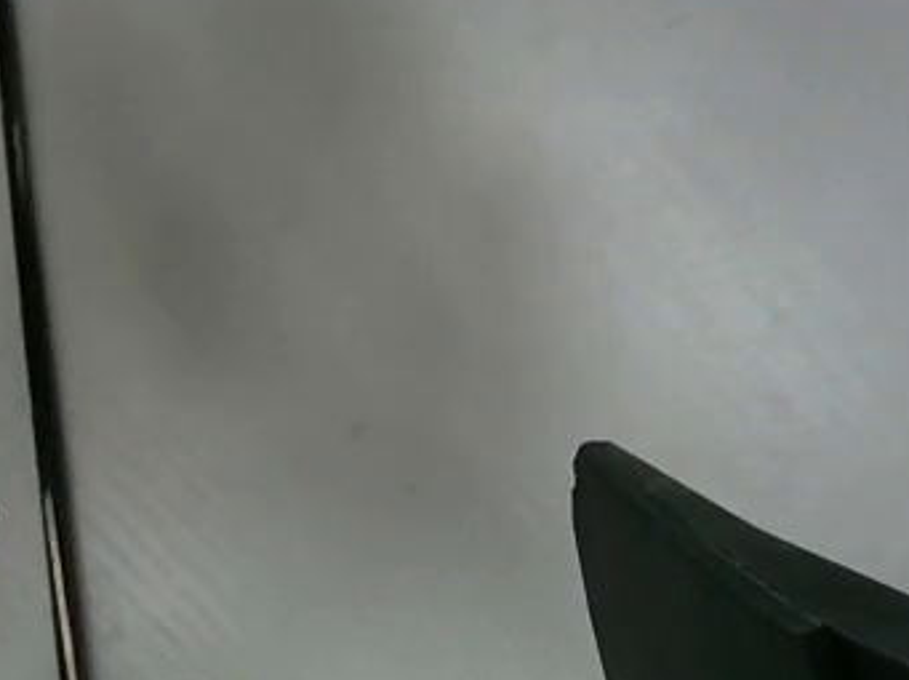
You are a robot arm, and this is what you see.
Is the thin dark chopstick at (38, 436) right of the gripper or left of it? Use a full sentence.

The thin dark chopstick at (38, 436) is positioned to the gripper's left.

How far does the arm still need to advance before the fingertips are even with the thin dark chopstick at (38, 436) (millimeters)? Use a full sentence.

Ignoring sideways offset, the thin dark chopstick at (38, 436) is ahead of the fingertips along the approach axis by 34 mm.

